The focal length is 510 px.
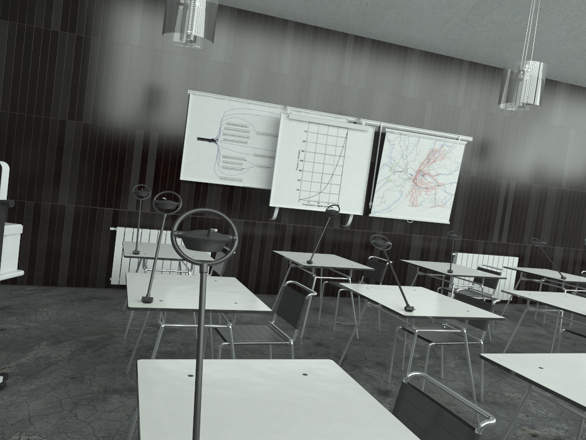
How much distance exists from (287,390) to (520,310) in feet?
20.6

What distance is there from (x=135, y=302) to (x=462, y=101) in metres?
5.66

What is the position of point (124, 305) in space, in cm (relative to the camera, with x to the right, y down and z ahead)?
(-156, 79, 471)

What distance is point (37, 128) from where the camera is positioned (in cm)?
519

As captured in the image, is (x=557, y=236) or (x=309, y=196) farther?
(x=557, y=236)

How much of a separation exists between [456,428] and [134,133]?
484cm

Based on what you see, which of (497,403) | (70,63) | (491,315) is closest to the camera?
(491,315)

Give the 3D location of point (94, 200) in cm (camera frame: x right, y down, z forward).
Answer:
(-212, -21, 541)

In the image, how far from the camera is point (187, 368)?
1653mm

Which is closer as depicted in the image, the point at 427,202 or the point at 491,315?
the point at 491,315

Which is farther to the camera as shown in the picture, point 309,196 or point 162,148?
point 309,196

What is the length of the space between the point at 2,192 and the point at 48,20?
3.44m

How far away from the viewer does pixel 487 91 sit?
272 inches

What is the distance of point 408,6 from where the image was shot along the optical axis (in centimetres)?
571

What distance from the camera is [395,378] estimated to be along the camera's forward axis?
3709 mm

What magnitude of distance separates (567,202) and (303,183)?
14.0 feet

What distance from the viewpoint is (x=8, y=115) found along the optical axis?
5.09 meters

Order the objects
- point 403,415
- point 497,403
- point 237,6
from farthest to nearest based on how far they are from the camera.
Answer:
1. point 237,6
2. point 497,403
3. point 403,415

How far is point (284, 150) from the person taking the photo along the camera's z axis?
5.81m

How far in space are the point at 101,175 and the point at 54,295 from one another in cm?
133

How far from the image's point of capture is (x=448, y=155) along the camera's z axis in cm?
661

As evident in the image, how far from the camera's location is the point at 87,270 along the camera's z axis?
17.9 feet

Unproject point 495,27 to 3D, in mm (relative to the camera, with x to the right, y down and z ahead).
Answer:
(2421, -2298, 6073)
